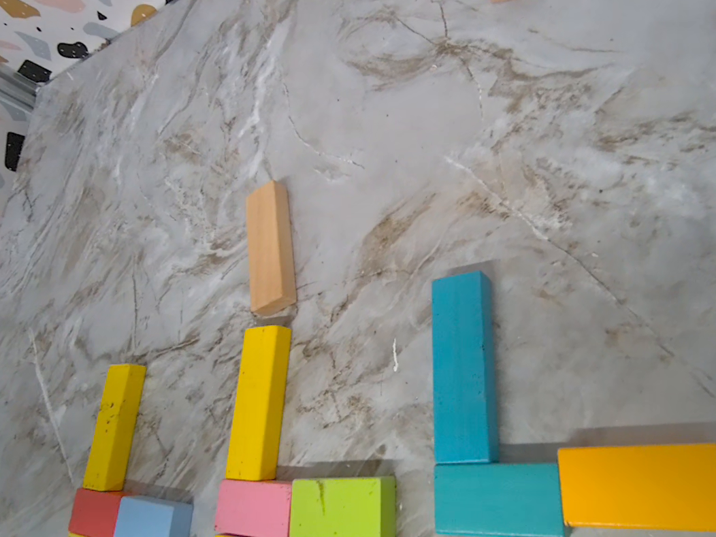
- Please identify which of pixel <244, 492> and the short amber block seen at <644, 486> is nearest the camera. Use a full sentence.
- Of pixel <244, 492> and the short amber block seen at <644, 486>, nearest the camera position is the short amber block seen at <644, 486>.
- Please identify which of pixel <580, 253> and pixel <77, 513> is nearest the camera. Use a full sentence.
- Of pixel <580, 253> and pixel <77, 513>, nearest the camera position is pixel <580, 253>.
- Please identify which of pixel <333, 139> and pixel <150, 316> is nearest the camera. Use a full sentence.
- Of pixel <333, 139> and pixel <150, 316>, nearest the camera position is pixel <333, 139>.
